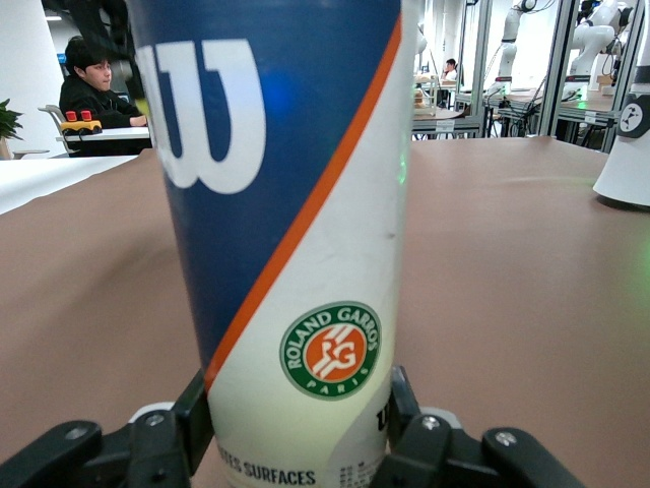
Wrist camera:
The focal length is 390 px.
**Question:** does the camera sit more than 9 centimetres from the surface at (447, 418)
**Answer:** yes

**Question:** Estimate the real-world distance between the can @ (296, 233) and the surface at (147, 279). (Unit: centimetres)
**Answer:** 35.9 centimetres

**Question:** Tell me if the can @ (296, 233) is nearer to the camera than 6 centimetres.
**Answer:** no

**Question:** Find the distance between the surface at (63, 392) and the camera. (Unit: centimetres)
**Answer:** 25.7 centimetres

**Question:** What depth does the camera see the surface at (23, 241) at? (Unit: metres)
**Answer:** 0.513 metres

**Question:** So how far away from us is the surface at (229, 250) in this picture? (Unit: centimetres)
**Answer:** 9.4 centimetres

